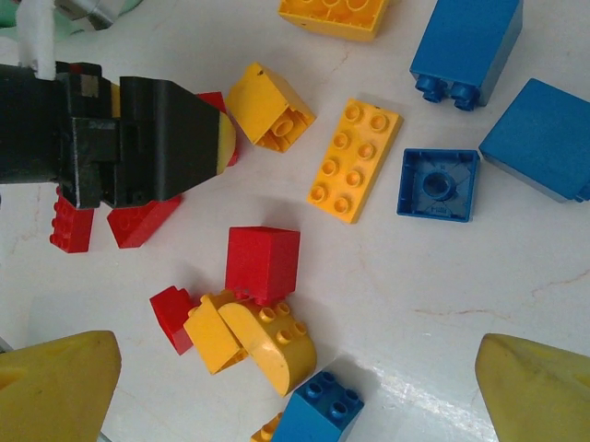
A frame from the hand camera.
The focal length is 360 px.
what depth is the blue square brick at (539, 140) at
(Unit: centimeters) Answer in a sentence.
In this image, the depth of the blue square brick at (539, 140) is roughly 13.6 centimeters.
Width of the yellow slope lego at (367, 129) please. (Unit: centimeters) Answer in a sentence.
The yellow slope lego at (367, 129) has a width of 3.2 centimeters.
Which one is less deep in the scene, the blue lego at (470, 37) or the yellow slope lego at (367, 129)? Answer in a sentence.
In the depth comparison of the blue lego at (470, 37) and the yellow slope lego at (367, 129), the closer one is the blue lego.
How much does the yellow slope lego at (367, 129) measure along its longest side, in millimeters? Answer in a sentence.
At full length, the yellow slope lego at (367, 129) measures close to 62 millimeters.
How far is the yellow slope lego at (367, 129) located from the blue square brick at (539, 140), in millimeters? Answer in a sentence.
Between the yellow slope lego at (367, 129) and the blue square brick at (539, 140), the distance is 82 millimeters.
